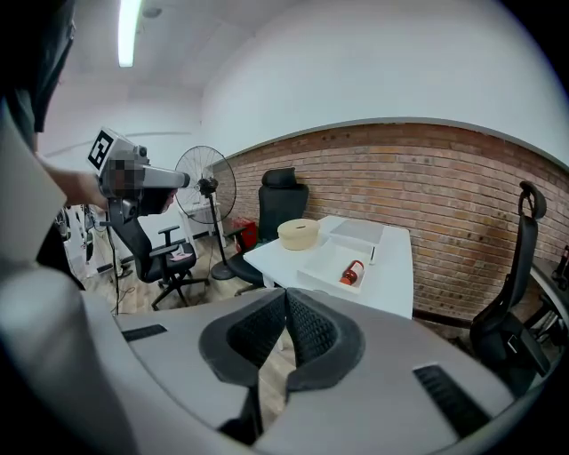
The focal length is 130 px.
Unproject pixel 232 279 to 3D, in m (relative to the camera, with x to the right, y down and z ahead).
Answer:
(-0.642, 0.660, 1.497)

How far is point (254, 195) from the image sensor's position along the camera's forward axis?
1747 mm

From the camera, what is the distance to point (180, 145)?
6.662 feet

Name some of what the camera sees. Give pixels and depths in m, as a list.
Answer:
- shallow white box (324,264): 0.457 m
- small red bottle (352,272): 0.350 m
- white table (395,276): 0.366 m
- tan round roll (298,232): 0.560 m

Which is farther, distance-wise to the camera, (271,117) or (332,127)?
(271,117)

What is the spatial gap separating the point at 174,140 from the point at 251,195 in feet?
6.90

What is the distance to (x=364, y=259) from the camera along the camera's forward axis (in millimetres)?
454

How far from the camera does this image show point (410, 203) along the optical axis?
27.48 inches

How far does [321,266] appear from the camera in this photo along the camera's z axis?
1.470ft

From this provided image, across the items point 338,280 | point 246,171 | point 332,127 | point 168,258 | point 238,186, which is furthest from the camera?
point 238,186

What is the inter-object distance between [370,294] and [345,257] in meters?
0.18

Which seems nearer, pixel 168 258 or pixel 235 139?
pixel 168 258

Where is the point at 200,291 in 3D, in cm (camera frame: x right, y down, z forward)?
(-98.0, 76.2, 130.7)

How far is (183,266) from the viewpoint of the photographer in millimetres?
1016

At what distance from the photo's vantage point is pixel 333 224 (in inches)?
35.23

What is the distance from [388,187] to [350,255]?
25.55 inches

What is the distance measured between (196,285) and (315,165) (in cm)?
185.5

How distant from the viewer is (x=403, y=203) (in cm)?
73.0
